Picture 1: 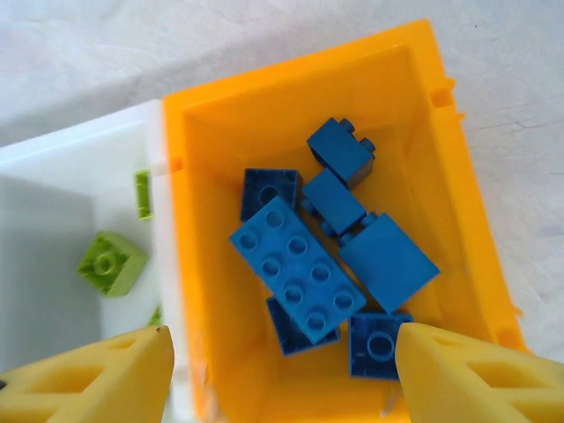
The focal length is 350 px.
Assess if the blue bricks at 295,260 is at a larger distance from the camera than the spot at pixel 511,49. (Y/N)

N

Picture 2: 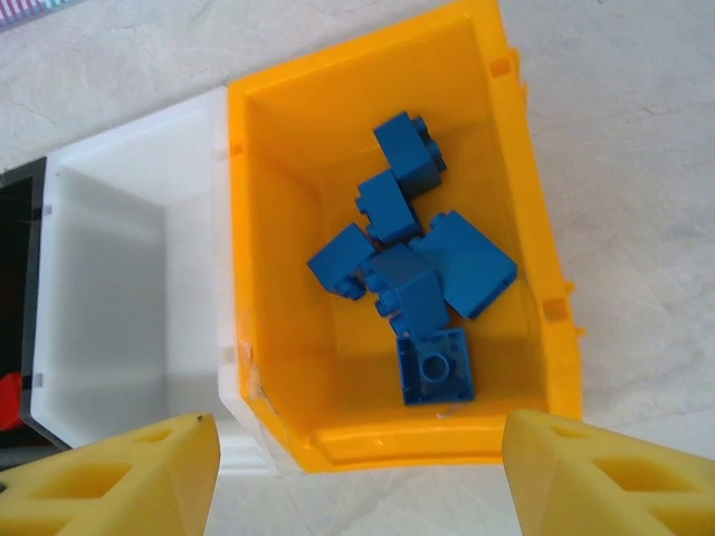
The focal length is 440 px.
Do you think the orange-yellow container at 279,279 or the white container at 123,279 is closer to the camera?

The orange-yellow container

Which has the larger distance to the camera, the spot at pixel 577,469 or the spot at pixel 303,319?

The spot at pixel 303,319

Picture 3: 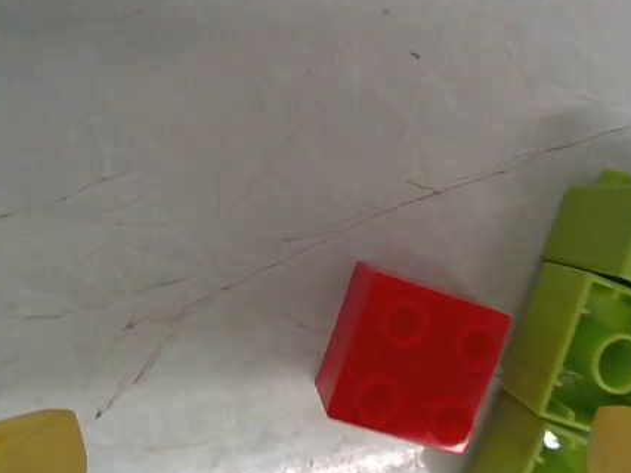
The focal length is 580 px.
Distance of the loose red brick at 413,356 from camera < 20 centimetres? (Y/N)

Y

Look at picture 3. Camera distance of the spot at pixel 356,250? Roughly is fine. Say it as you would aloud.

Fourteen centimetres

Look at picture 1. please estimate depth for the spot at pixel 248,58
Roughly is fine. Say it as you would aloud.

Twenty-four centimetres

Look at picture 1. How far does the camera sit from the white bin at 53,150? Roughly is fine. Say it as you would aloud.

Eighteen centimetres

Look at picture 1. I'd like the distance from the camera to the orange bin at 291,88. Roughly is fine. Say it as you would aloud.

Sixteen centimetres

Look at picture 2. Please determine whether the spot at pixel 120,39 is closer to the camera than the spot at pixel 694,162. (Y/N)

N

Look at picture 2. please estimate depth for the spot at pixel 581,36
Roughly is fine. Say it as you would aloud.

Twenty-two centimetres

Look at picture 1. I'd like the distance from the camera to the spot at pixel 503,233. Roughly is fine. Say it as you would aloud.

Nineteen centimetres

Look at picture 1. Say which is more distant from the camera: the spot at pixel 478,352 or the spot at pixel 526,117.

The spot at pixel 526,117

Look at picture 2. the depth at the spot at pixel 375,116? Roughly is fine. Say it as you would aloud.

Twenty-two centimetres

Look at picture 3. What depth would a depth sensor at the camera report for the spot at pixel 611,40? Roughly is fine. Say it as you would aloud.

Fourteen centimetres

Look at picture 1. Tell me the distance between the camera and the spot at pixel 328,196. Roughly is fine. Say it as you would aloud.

Eighteen centimetres

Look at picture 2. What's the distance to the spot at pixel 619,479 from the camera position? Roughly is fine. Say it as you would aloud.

Seven centimetres

